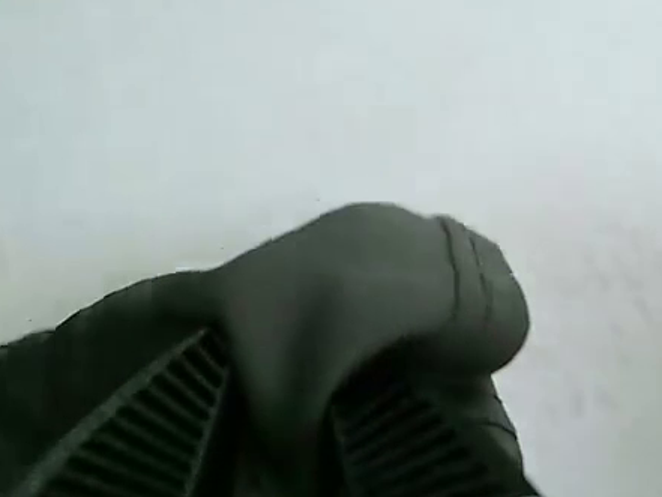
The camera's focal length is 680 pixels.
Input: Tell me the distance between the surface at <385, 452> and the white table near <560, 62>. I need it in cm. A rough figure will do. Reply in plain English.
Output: The distance from the surface at <385, 452> to the white table near <560, 62> is 31 cm.
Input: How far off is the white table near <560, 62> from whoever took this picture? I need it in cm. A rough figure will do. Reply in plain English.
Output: In camera coordinates, the white table near <560, 62> has a depth of 35 cm.
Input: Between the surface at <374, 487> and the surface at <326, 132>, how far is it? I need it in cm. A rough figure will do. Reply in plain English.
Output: The 3D distance between the surface at <326, 132> and the surface at <374, 487> comes to 30 cm.
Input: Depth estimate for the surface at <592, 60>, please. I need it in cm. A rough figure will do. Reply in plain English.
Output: The estimated depth of the surface at <592, 60> from the camera is 35 cm.
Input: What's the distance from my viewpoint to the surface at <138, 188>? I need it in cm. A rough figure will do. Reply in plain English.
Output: The camera's distance to the surface at <138, 188> comes out to 40 cm.
